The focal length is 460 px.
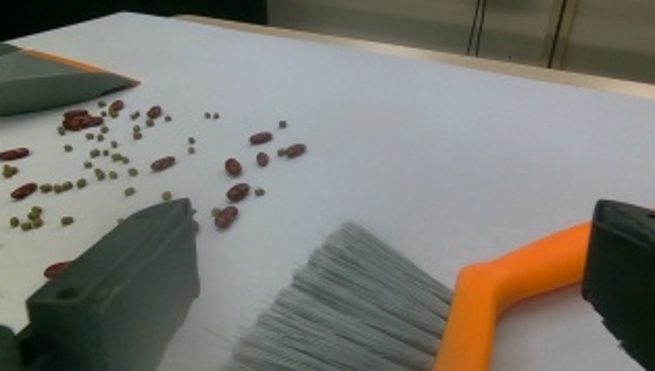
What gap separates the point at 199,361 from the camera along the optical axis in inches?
6.36

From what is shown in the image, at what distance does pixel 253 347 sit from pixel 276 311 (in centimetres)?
1.8

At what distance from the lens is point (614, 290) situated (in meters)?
0.078

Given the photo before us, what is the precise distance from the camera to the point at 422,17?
1.445 meters

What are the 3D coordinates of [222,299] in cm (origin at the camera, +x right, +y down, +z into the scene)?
(-4.3, 4.6, 18.6)

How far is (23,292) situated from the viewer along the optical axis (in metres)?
0.194

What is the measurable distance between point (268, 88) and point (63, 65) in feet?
0.679

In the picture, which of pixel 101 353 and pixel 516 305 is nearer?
pixel 101 353

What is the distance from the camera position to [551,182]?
25.0 centimetres

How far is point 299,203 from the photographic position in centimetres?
24.1

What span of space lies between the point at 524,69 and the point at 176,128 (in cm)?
35.7

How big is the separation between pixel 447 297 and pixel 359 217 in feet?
0.210

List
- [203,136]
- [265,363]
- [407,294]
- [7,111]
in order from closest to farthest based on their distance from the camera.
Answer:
[265,363] → [407,294] → [203,136] → [7,111]

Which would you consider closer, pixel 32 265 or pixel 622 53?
pixel 32 265

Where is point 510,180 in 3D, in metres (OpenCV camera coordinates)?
(0.104, -0.003, 0.254)

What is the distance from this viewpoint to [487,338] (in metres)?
0.151

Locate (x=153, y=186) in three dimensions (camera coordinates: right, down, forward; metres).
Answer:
(-0.098, 0.001, 0.261)

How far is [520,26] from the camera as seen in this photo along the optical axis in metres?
1.336

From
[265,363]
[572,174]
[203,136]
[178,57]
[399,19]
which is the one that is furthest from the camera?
[399,19]

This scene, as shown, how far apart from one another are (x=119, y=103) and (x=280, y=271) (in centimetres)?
24.2

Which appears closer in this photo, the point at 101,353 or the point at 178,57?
the point at 101,353

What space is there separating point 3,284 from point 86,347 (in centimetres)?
17.3

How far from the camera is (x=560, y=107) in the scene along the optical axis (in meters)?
0.337
